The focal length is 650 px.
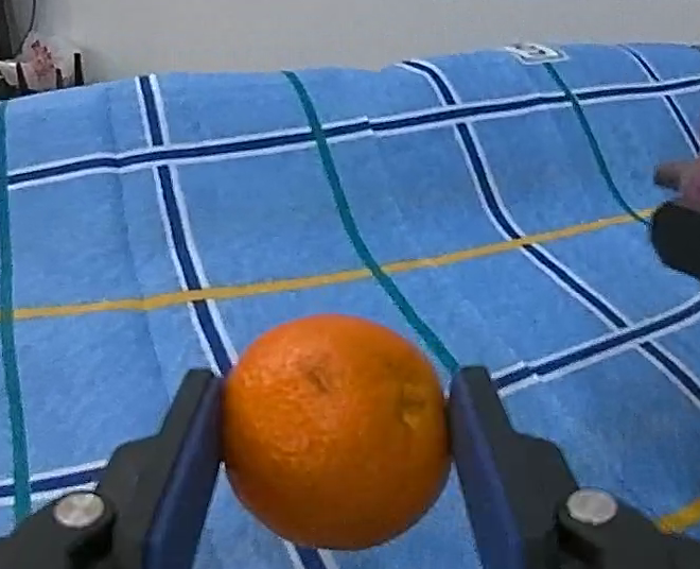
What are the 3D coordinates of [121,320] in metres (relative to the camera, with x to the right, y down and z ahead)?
(-0.088, 0.015, 0.241)

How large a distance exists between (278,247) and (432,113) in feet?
0.361

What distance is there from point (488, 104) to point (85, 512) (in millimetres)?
302

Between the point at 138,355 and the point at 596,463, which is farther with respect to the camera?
the point at 138,355

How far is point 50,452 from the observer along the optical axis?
19.2cm

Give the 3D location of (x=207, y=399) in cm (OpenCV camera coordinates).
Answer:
(-2.4, 2.0, 10.8)

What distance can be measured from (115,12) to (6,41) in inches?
12.88

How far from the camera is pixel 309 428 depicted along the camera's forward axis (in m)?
0.104

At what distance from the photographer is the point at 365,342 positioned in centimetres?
11.4

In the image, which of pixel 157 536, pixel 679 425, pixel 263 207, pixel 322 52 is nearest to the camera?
pixel 157 536

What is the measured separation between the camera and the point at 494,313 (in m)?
0.255

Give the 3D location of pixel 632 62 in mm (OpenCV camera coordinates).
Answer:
(184, -140, 374)

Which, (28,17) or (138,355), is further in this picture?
(28,17)

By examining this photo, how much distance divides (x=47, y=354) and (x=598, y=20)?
1151 millimetres

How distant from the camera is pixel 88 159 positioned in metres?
0.279

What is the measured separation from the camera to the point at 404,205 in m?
0.304

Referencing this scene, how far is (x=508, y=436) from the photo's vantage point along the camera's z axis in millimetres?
96

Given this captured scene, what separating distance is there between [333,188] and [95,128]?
0.118 metres

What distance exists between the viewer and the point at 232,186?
288mm

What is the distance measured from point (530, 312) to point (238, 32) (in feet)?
4.103

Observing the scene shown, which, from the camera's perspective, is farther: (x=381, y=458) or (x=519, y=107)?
(x=519, y=107)

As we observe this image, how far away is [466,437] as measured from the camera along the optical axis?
10.4 centimetres

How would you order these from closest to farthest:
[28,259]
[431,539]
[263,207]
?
[431,539]
[28,259]
[263,207]
